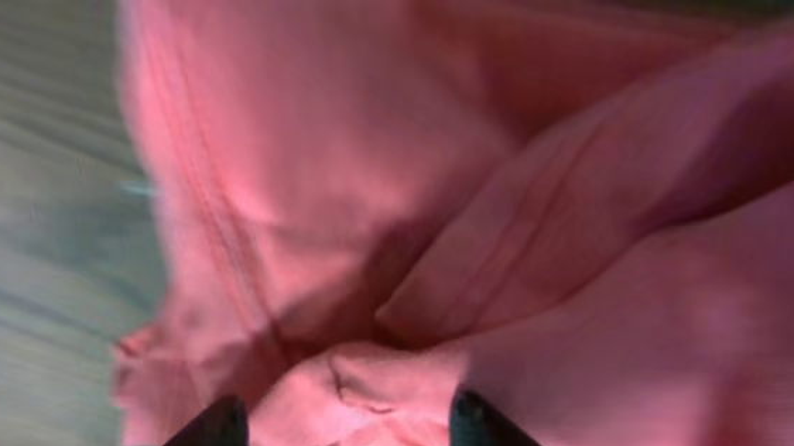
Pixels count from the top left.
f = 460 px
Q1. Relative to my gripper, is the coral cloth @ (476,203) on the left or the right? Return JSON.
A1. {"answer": "right"}

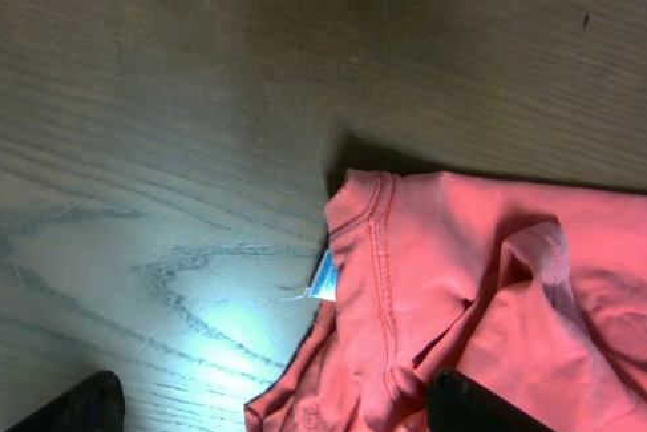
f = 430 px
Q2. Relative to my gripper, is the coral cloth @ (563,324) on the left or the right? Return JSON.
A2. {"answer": "right"}

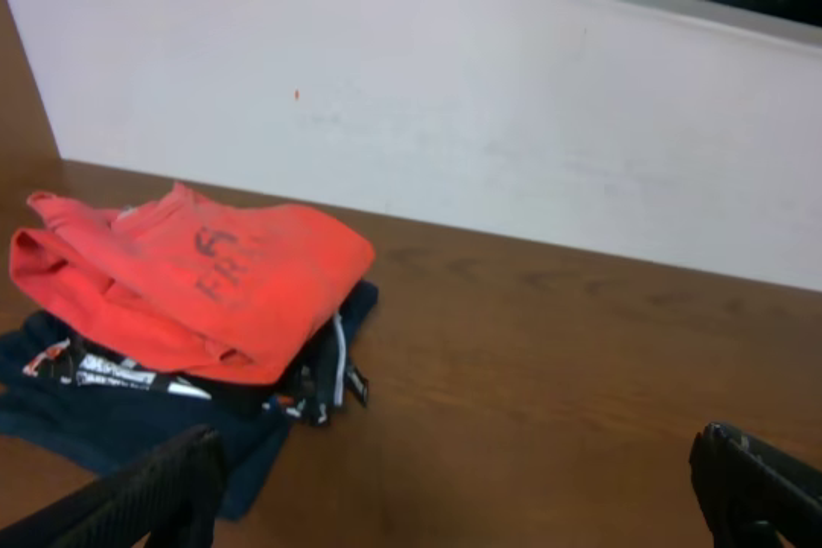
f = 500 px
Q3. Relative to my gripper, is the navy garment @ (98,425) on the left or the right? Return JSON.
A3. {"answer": "left"}

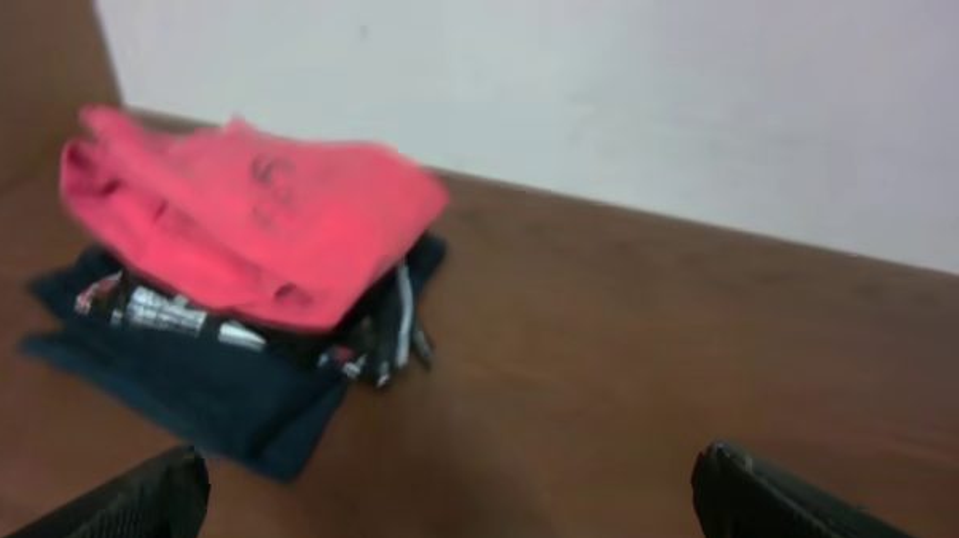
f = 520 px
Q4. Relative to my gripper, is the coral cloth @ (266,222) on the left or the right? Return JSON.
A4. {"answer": "left"}

